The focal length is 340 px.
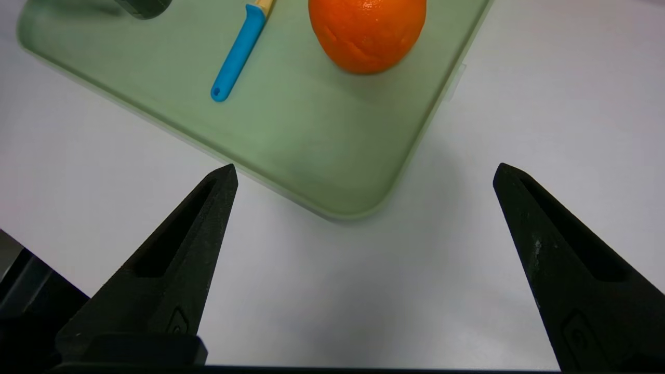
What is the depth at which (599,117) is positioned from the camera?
21.4 centimetres

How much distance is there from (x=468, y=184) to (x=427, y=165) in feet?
0.095

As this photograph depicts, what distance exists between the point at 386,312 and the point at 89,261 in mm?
232

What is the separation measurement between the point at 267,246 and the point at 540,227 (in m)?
0.183

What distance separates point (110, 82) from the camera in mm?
290

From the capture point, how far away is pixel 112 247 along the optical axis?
261mm

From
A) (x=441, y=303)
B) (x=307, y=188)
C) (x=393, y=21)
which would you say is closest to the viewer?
(x=393, y=21)

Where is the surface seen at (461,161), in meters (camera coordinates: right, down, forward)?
(0.084, -0.019, 0.225)

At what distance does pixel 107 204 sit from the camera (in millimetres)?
269

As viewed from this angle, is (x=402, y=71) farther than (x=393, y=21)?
Yes

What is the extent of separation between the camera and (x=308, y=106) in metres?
0.251

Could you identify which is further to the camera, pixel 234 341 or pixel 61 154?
pixel 61 154

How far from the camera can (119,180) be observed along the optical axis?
10.69 inches

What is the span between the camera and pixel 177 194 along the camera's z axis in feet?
0.850

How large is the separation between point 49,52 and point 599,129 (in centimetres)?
45.3

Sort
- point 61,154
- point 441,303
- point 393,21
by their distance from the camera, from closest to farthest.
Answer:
point 393,21
point 441,303
point 61,154

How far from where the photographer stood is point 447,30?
0.793ft

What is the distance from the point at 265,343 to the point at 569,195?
0.218m

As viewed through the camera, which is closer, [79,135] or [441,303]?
[441,303]

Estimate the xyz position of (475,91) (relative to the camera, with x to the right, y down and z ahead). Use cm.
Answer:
(9.7, -6.8, 23.2)

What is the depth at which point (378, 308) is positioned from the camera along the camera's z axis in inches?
8.53

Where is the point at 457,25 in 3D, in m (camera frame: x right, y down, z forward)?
(0.088, -0.118, 0.241)

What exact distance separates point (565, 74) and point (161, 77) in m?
0.305
